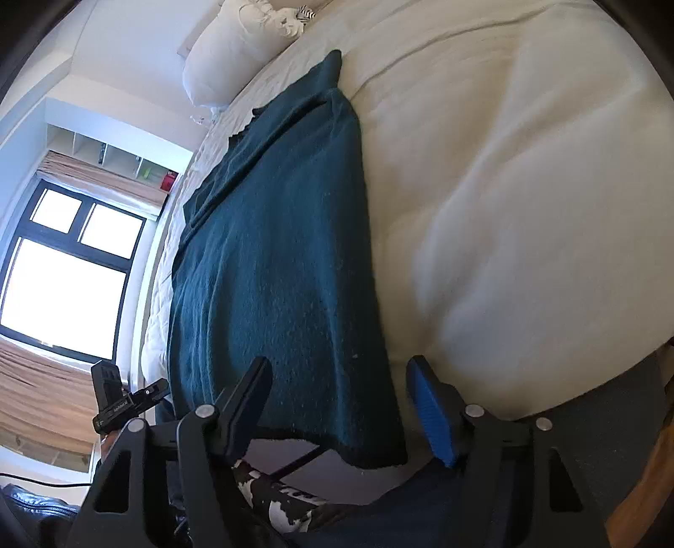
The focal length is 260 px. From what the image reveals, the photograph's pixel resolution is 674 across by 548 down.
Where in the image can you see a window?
(63,274)

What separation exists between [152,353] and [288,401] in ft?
1.74

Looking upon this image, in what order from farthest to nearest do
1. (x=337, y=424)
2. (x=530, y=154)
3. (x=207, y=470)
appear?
1. (x=337, y=424)
2. (x=530, y=154)
3. (x=207, y=470)

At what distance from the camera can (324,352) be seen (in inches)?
5.70

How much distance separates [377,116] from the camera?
0.17 meters

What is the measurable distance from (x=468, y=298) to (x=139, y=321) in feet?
6.57

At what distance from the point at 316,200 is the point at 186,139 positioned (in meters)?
2.28

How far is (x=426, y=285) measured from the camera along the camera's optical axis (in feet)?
0.38

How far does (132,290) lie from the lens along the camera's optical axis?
1.82m

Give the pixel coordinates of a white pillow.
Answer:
(228, 51)

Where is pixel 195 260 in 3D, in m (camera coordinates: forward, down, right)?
(0.378, -0.052, -0.234)

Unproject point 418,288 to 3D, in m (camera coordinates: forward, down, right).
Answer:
(0.118, -0.002, 0.038)

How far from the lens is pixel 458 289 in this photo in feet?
0.34

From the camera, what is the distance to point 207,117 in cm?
153.0

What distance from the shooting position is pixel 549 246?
0.07 metres

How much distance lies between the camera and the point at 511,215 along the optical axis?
3.48 inches

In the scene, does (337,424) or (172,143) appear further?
(172,143)

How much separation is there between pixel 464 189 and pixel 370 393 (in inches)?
4.26

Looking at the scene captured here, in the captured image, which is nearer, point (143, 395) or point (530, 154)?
point (530, 154)
